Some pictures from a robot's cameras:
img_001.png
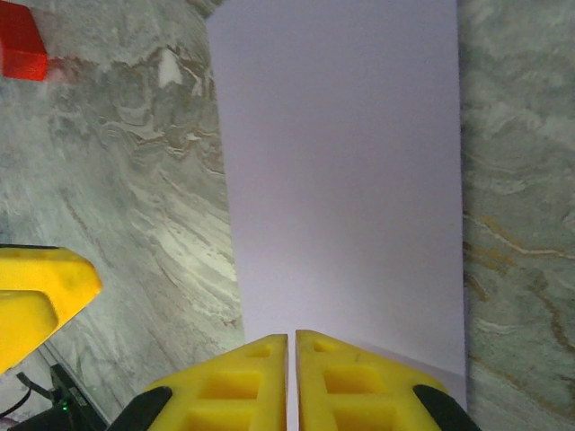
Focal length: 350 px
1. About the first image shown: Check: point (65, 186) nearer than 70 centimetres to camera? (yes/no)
yes
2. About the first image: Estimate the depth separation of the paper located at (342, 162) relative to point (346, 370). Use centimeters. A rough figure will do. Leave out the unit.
4
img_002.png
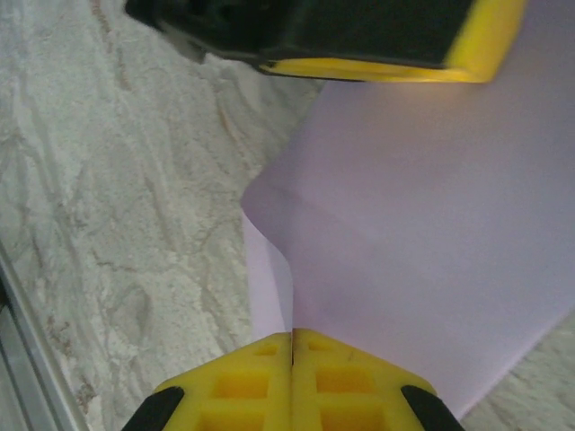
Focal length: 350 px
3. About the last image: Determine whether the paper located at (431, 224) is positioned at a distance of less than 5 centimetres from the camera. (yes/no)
no
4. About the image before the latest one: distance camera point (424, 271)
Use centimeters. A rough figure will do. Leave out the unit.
10
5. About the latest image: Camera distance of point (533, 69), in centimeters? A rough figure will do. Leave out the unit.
9
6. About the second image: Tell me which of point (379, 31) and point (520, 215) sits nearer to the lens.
point (379, 31)
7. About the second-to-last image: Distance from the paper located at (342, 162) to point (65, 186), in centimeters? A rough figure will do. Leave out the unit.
30
